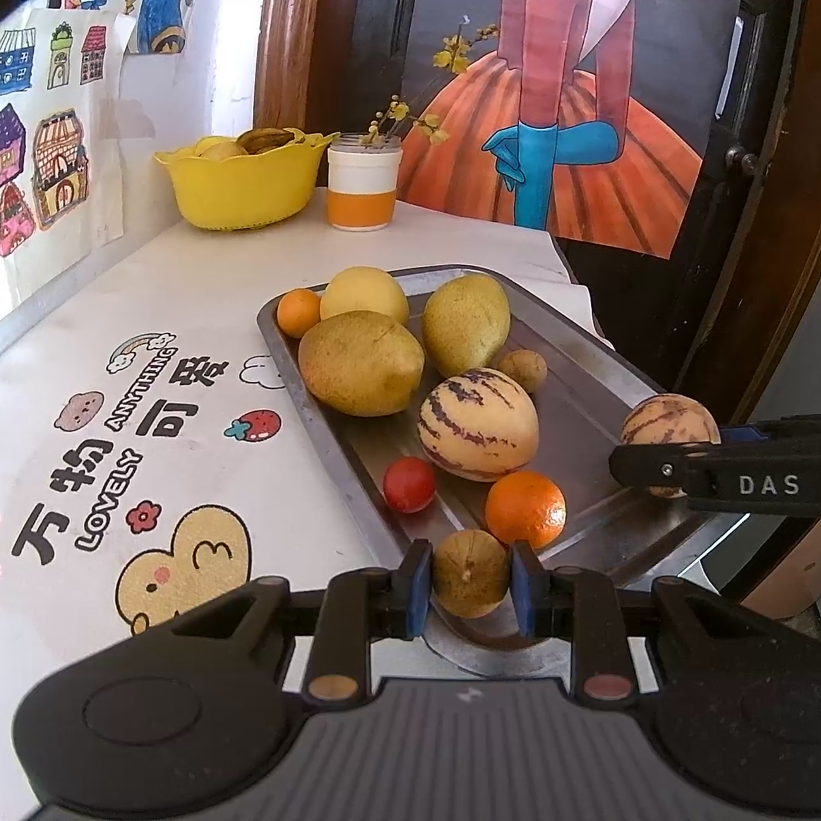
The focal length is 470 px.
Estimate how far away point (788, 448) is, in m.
0.126
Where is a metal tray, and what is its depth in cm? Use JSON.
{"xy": [593, 385], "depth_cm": 29.2}
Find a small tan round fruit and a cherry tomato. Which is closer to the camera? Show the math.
Small tan round fruit: at (470, 571), depth ≈ 13.3 cm
Cherry tomato: at (408, 485), depth ≈ 19.3 cm
Compare the depths: 13.3 < 19.3
Closer to the camera: small tan round fruit
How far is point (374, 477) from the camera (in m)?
0.215
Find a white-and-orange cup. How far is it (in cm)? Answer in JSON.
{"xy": [363, 189], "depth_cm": 44.0}
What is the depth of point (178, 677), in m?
0.053
